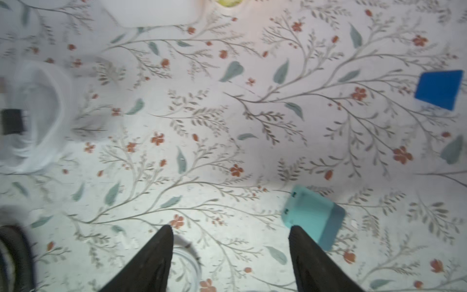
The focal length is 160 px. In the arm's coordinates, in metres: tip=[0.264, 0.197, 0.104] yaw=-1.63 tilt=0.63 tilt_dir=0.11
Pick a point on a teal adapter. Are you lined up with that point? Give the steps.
Teal adapter: pixel (313, 217)
Going straight down, the gripper lands at: (242, 204)
Offset right in the picture: about 0.067 m
Offset up in the picture: about -0.004 m
Picture right, in the arm's axes = (cos(yaw), sin(yaw)) = (cos(-1.63), sin(-1.63)) = (-0.059, -0.998)
Picture up, in the arm's axes = (-sin(yaw), cos(yaw)) = (0.998, -0.059)
Move = offset right * picture right + offset up * picture up = 0.067 * (-0.059, -0.998) + (-0.004) * (0.998, -0.059) = (-0.008, -0.067) m
Goal = tip + move = (0.264, 0.197) + (-0.008, -0.067) = (0.256, 0.130) m
Distance to move = sqrt((-0.008)^2 + (-0.067)^2) = 0.067 m
Lined up (within 0.02 m)? 0.067 >= 0.02, so no
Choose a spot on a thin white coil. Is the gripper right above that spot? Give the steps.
Thin white coil: pixel (189, 259)
Going straight down, the gripper lands at: (242, 204)
Offset right in the picture: about -0.061 m
Offset up in the picture: about -0.057 m
Picture right, in the arm's axes = (cos(yaw), sin(yaw)) = (cos(-1.63), sin(-1.63)) = (-0.059, -0.998)
Picture up, in the arm's axes = (-sin(yaw), cos(yaw)) = (0.998, -0.059)
Move = offset right * picture right + offset up * picture up = -0.061 * (-0.059, -0.998) + (-0.057) * (0.998, -0.059) = (-0.053, 0.064) m
Goal = tip + move = (0.264, 0.197) + (-0.053, 0.064) = (0.211, 0.261) m
Distance to move = sqrt((-0.053)^2 + 0.064^2) = 0.083 m
Lined up (within 0.02 m)? 0.083 >= 0.02, so no
